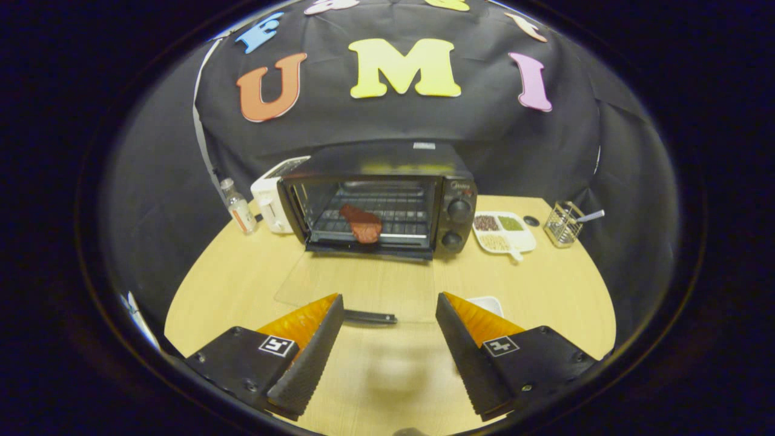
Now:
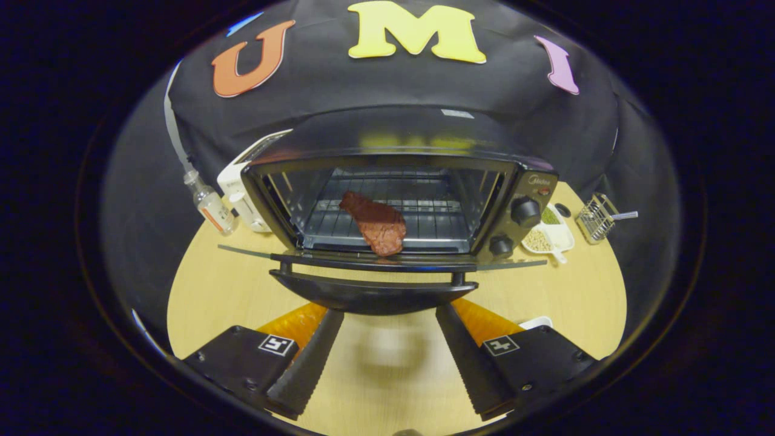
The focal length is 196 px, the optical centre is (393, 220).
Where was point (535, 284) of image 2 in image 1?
[492, 276]
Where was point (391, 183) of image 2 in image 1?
[379, 200]
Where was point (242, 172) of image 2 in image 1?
[278, 182]
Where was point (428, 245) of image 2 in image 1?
[397, 240]
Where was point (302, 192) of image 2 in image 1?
[313, 201]
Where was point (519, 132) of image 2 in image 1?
[493, 156]
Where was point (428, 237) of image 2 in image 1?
[399, 233]
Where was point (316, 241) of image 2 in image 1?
[320, 236]
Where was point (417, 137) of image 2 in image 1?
[383, 165]
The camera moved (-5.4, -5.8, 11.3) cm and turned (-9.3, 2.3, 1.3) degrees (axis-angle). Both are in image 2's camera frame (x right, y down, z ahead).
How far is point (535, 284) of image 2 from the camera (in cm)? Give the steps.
Same point in image 1: (492, 276)
Lens distortion: too large to triangulate
Estimated depth ≈ 23.9 cm
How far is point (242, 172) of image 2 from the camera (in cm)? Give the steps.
Same point in image 1: (278, 182)
Lens distortion: too large to triangulate
Estimated depth ≈ 15.6 cm
